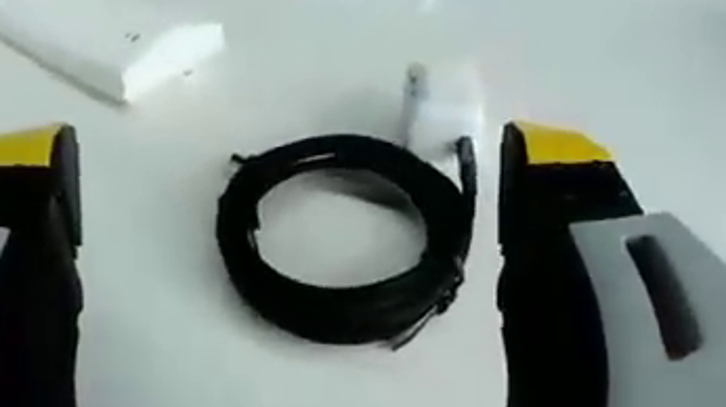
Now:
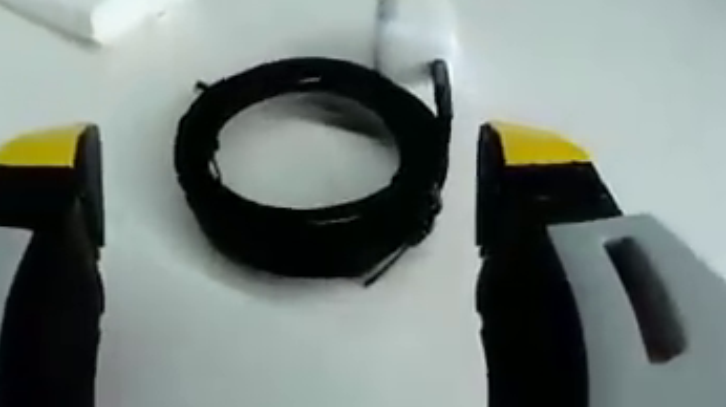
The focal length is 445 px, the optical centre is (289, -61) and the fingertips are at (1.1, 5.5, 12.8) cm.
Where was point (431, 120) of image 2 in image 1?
[456, 197]
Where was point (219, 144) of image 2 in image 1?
[259, 221]
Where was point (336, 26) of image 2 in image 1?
[364, 92]
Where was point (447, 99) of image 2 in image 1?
[472, 176]
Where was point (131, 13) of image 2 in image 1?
[158, 71]
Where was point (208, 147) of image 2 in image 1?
[249, 223]
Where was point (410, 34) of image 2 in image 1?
[439, 113]
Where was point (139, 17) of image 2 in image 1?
[166, 75]
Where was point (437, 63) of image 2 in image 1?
[463, 140]
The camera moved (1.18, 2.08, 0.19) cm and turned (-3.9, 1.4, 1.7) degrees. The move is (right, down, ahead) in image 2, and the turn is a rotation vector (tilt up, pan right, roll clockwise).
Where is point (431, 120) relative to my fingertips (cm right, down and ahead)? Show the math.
In image 1: (456, 197)
Lens distortion: too large to triangulate
Depth ≈ 13.8 cm
Right of the camera ≈ 4.9 cm
Down from the camera ≈ 6.2 cm
From the fingertips = (right, down, depth) − fingertips = (4.9, 6.2, 13.8) − (1.1, 5.5, 12.8) = (3.8, 0.7, 1.0) cm
If I closed now, would that point be between the fingertips? maybe
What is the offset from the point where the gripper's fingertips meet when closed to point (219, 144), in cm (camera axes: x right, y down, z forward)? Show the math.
In image 1: (259, 221)
Lens distortion: noticeable, but triangulation still works here
Corrected for the turn = (259, 221) rotated by (3.9, -1.4, -1.7) degrees = (257, 182)
Shift in x = 257 − 219 = 38 px
Pixels from centre = 257 − 289 = -32 px
Depth = (focal length × move right − pixels from centre × move ahead) / shift = (445 × 1.18 − (-32) × 0.19) / 38 = (525.1 − (-6.08)) / 38 = 531.18 / 38 = 14.0 cm
Right of the camera ≈ -2.4 cm
Down from the camera ≈ 7.1 cm
From the fingertips = (right, down, depth) − fingertips = (-2.4, 7.1, 14.0) − (1.1, 5.5, 12.8) = (-3.5, 1.6, 1.2) cm
If I closed now, would that point be between the fingertips? maybe
